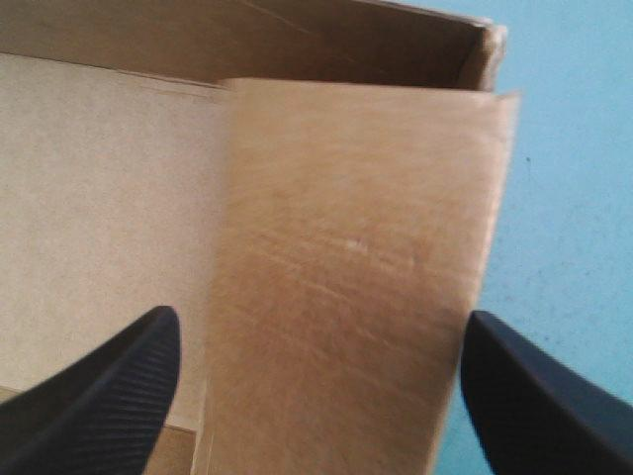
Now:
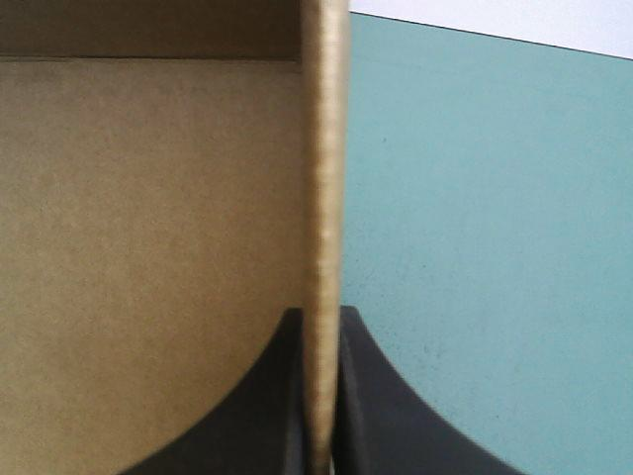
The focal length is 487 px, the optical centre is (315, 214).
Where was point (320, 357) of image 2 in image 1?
moved
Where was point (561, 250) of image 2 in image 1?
out of view
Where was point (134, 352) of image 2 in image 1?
out of view
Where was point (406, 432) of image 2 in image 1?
on the gripper
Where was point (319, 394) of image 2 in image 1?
moved
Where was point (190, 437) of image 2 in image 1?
on the gripper
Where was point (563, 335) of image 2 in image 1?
out of view
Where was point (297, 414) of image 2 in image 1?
on the gripper
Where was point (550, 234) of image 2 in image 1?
out of view
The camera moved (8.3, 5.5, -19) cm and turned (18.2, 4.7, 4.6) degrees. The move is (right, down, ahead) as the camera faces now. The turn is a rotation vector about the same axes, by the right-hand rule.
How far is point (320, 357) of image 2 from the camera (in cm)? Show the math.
Same point in image 1: it moved, so can't triangulate
Depth by eye ≈ 7.8 cm
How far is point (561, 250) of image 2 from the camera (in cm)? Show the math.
Same point in image 1: out of view, so can't triangulate
Depth by eye ≈ 41.9 cm
